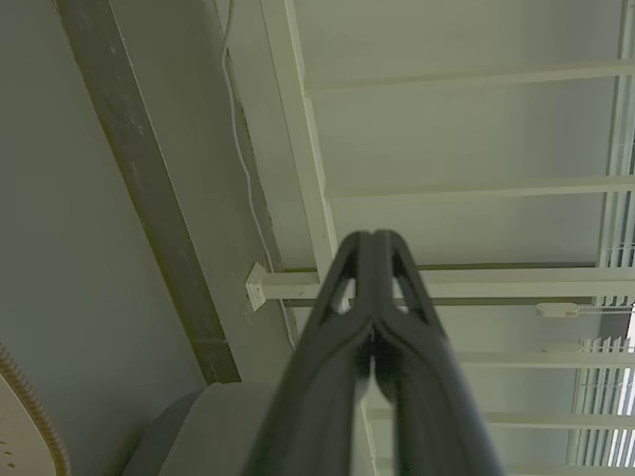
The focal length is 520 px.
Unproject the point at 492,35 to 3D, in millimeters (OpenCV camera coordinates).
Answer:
(317, -368, 898)

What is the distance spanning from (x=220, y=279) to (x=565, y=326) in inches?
29.84

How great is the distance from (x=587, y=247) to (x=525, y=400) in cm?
41.4

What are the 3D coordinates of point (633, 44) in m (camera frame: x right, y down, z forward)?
(0.496, -0.304, 0.759)

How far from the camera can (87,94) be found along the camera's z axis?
2.340 feet

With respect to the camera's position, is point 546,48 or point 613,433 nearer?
point 546,48

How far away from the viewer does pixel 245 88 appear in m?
1.051

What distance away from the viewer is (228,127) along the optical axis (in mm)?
977

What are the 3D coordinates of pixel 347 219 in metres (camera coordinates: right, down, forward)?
(0.066, -0.043, 1.137)

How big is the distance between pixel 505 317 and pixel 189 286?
2.382 feet

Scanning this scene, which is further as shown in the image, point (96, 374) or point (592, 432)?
point (592, 432)

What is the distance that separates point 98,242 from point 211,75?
364 millimetres

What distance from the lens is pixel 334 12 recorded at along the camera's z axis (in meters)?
0.940

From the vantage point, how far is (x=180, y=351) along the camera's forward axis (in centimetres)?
92.3

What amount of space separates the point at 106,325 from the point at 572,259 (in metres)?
0.895

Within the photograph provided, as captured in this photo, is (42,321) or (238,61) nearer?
(42,321)

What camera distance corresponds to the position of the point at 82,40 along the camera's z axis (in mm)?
673

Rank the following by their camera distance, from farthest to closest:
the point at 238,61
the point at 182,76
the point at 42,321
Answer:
the point at 238,61, the point at 182,76, the point at 42,321

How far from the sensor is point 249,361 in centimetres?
103.4

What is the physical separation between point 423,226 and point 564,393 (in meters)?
0.521

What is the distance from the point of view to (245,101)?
42.00 inches

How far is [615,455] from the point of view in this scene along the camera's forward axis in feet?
3.959

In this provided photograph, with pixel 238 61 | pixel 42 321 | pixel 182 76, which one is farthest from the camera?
pixel 238 61
